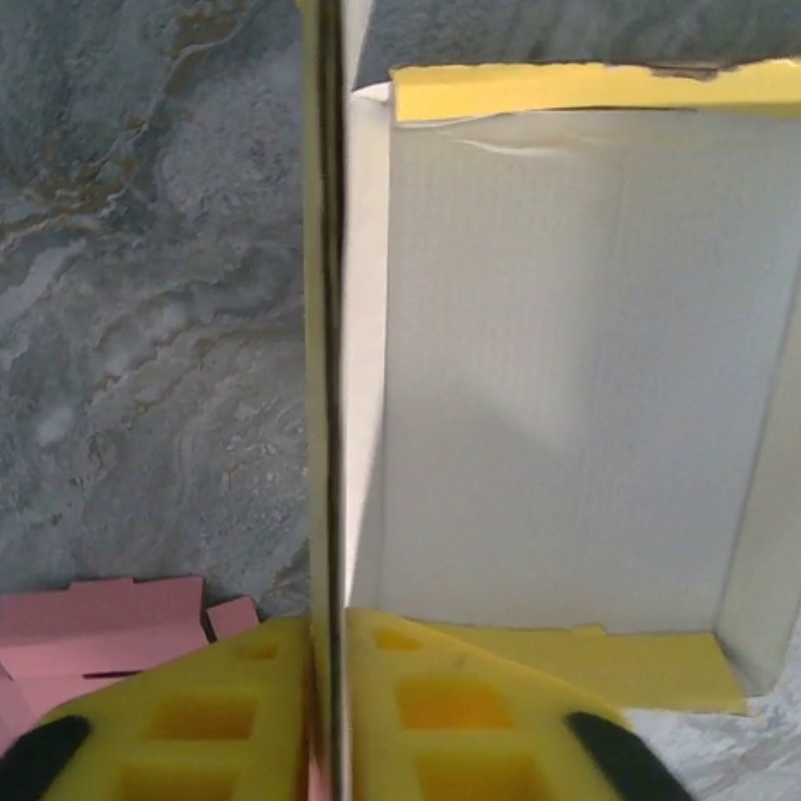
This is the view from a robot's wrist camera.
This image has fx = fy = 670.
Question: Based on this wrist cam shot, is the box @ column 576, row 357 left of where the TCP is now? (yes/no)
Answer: No

